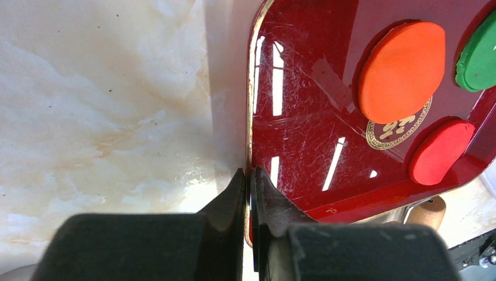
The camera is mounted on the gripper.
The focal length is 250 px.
Suppose a camera move to centre the red tray @ [333, 156] is too small. Which side of centre will the red tray @ [333, 156] still be on, right or left?
Options: left | right
=> right
Sliding the red tray @ [333, 156] straight sideways out of the frame, which way is the longer trip, left or right?
Options: right | left
=> left
Suppose you trimmed away the right half of the picture. Would most of the green disc @ [476, 64] remain?
Options: no | yes
=> no
